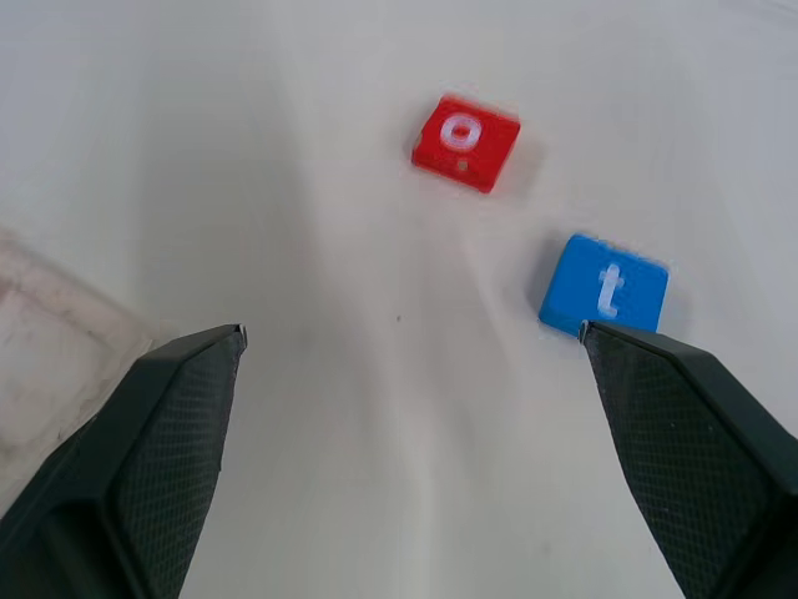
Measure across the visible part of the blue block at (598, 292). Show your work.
Physical span ≈ 3.2 cm
Opposite edges: (554, 276), (658, 315)
Apparent span = sqrt((658 - 554)^2 + (315 - 276)^2) = 111 px
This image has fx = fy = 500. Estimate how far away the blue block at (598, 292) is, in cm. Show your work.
Depth = focal length * physical span / apparent span = 500 * 3.2 / 111 = 14.4 cm
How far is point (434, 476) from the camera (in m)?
0.140
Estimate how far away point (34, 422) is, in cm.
14.4
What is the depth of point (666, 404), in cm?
7.5
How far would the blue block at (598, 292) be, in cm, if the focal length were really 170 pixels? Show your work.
Depth = focal length * physical span / apparent span = 170 * 3.2 / 111 = 4.9 cm
